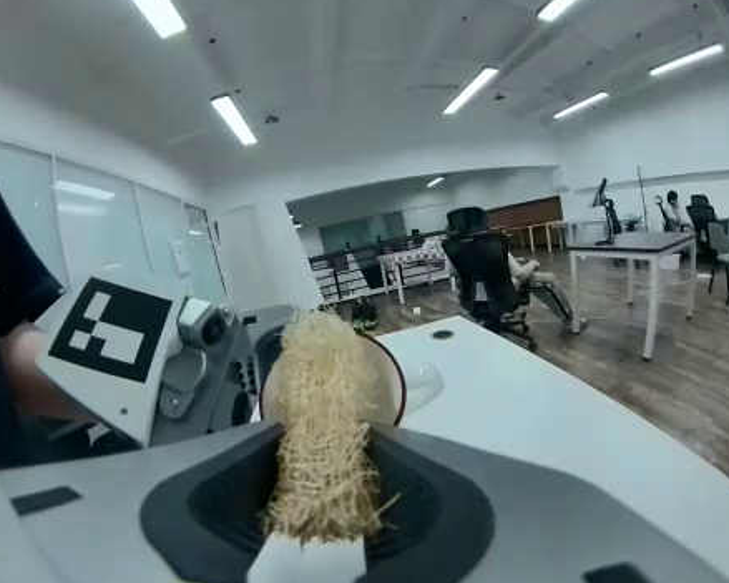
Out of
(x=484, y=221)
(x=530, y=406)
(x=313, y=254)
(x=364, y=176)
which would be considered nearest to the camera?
(x=530, y=406)

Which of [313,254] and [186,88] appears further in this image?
[313,254]

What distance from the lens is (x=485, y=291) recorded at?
1866 millimetres

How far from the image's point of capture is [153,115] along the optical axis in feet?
7.869

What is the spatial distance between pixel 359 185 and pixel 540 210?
173.96 inches

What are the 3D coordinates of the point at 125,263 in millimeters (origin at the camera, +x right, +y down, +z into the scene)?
(-2247, -300, 1742)

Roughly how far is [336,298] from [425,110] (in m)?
4.180

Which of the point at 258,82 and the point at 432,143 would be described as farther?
the point at 432,143

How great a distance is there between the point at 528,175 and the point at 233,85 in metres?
6.507

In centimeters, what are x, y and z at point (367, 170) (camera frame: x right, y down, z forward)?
(10.4, -227.9, 450.8)

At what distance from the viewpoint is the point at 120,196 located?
5.761 ft

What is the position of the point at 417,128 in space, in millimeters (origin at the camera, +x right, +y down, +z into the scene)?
(1109, -3164, 4475)

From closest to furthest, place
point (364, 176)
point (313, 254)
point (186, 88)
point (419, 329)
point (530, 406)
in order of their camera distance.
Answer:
point (530, 406) → point (419, 329) → point (186, 88) → point (364, 176) → point (313, 254)

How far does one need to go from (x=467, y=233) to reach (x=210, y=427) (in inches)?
74.76

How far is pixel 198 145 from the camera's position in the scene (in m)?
3.488

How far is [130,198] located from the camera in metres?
1.918

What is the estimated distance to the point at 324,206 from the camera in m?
5.250

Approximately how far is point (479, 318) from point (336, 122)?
432.5 cm

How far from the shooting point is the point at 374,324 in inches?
121.03

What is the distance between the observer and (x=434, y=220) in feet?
18.465

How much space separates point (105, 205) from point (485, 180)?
691.5cm

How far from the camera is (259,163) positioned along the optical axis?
13.642 ft

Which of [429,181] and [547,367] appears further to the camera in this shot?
[429,181]
